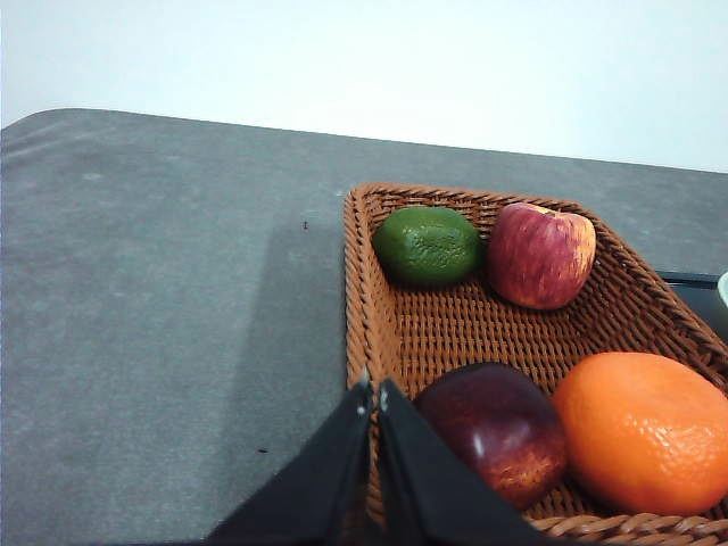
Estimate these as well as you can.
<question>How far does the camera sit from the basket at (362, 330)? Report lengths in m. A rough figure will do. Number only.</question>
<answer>0.24</answer>
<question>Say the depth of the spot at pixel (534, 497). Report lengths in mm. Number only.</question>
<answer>199</answer>
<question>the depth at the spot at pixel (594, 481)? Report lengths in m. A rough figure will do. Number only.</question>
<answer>0.22</answer>
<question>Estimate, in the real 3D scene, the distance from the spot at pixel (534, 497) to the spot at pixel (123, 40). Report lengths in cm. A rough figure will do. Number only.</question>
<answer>68</answer>
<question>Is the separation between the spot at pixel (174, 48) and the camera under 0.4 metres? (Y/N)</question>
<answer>N.</answer>
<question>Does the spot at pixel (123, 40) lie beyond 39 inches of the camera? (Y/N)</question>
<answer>N.</answer>
